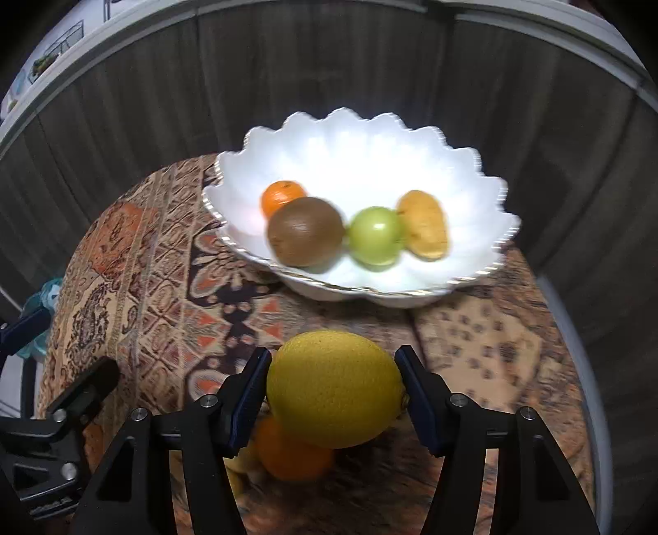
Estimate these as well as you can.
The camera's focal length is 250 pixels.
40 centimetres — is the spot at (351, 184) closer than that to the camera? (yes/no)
yes
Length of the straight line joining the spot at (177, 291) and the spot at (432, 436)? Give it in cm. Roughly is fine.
23 centimetres
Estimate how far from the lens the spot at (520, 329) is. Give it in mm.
168 millimetres
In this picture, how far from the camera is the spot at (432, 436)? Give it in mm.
61 millimetres
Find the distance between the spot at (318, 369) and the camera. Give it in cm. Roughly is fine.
9 centimetres
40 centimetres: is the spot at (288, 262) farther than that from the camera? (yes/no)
no
